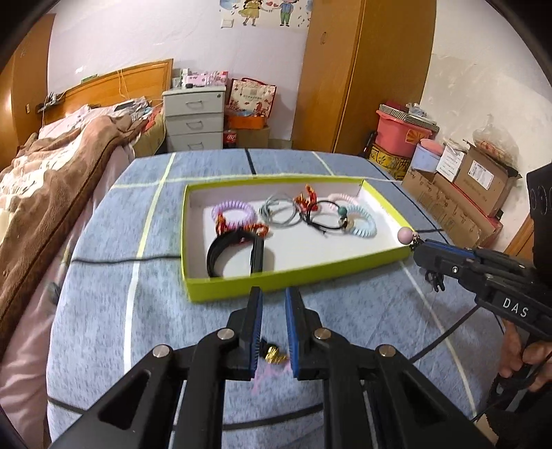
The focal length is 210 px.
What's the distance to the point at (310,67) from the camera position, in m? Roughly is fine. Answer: 1.17 metres
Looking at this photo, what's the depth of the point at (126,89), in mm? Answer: 1038 millimetres
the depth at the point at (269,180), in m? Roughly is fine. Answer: 0.28 metres
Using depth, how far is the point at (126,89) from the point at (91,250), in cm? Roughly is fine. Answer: 171 centimetres
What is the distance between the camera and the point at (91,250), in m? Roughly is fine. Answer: 0.18 metres
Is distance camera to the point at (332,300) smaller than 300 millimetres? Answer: Yes
